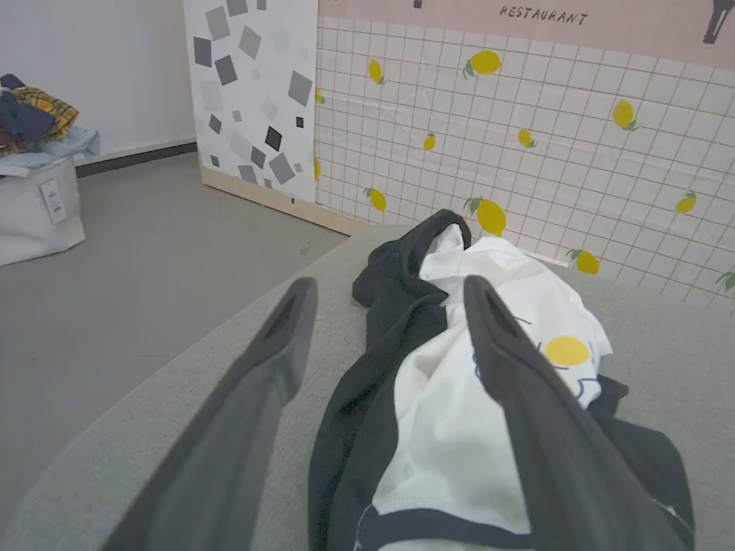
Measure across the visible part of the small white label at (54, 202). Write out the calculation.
Physical size ≈ 11.2 cm
Edge pixels: (47, 181), (60, 220)
Size in pixels = √((60 − 47)² + (220 − 181)²) = 41 px
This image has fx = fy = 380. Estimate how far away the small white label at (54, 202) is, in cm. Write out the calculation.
Depth = focal length × physical size ÷ size in pixels = 380 × 11.2 ÷ 41 = 103.8 cm
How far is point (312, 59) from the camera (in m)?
1.067
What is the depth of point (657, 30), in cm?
69.9
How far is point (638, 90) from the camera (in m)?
0.753
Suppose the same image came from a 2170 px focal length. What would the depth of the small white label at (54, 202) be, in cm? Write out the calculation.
Depth = focal length × physical size ÷ size in pixels = 2170 × 11.2 ÷ 41 = 592.8 cm
